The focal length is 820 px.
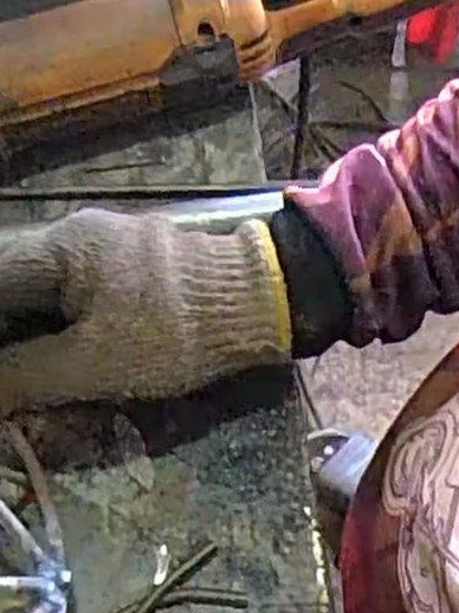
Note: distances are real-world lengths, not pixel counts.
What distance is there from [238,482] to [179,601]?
5.7 cm

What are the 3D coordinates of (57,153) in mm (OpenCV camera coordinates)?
(-96, -86, 456)

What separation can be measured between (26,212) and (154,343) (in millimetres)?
162

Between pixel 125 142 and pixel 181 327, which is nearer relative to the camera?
pixel 181 327

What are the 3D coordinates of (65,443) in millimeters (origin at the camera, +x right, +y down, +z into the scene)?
(-79, 66, 398)

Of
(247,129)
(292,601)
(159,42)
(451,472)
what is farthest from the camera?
(247,129)

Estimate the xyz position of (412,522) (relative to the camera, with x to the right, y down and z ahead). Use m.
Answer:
(0.064, 0.075, 0.291)

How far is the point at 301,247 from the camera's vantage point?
33.4 centimetres

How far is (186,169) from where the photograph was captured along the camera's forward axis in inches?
17.67

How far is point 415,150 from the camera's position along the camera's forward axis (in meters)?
0.343

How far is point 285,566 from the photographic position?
362mm

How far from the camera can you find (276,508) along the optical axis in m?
0.373

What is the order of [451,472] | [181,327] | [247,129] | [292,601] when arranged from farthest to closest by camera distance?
[247,129] > [292,601] > [181,327] > [451,472]

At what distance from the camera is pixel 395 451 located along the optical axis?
12.81 inches

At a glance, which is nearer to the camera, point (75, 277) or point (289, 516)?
point (75, 277)

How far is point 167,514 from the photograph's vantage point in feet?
1.242

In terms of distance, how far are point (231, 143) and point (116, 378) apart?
0.595 ft

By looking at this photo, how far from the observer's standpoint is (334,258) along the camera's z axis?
33.1cm

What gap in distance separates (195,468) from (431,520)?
0.441ft

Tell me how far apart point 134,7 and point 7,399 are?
21.0 cm

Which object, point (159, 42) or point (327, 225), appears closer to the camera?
point (327, 225)

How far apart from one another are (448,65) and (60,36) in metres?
1.215

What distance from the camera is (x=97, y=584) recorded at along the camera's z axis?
0.368 m
